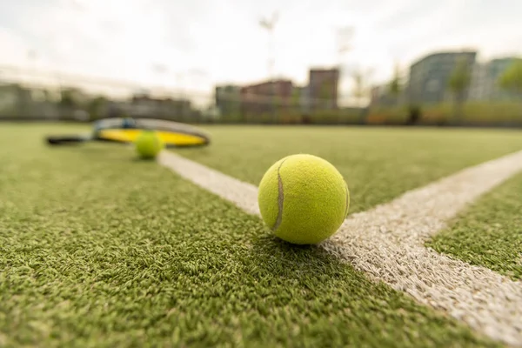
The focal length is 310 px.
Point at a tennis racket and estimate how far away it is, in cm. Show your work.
Location: (135, 129)
Endpoints: (48, 137), (204, 132)
Size in pixels = √((204 − 48)² + (137 − 132)²) = 156 px
Real size ≈ 40.0 cm
Depth = focal length × real size / size in pixels = 310 × 40.0 / 156 = 79.5 cm
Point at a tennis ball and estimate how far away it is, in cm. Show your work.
Location: (303, 199)
Endpoints: (264, 174), (342, 223)
Size in pixels = √((342 − 264)² + (223 − 174)²) = 92 px
Real size ≈ 7.7 cm
Depth = focal length × real size / size in pixels = 310 × 7.7 / 92 = 25.9 cm
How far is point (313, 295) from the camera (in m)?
0.218
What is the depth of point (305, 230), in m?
0.253
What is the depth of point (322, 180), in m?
0.258
